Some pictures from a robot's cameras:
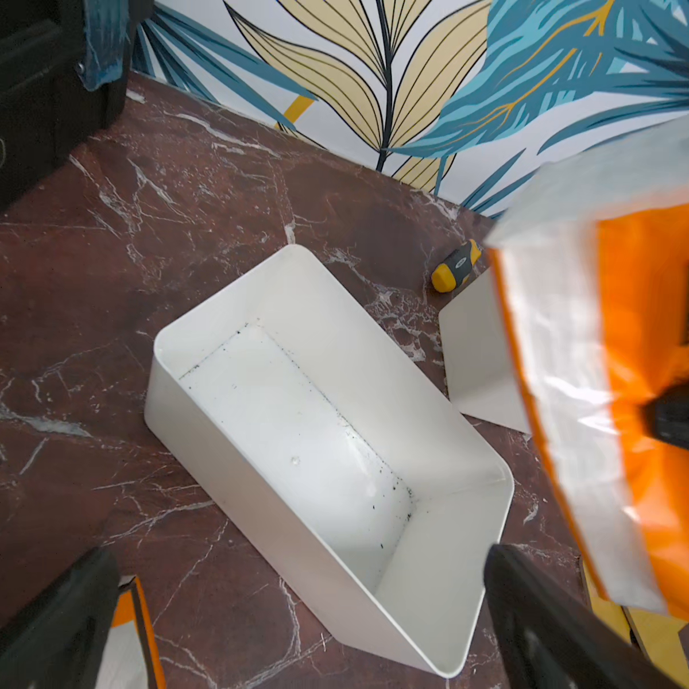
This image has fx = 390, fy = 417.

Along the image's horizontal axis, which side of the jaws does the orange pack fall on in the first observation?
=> right
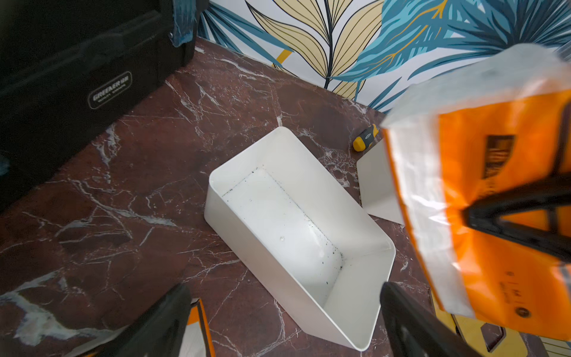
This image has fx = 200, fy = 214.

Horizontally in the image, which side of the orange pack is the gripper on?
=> left
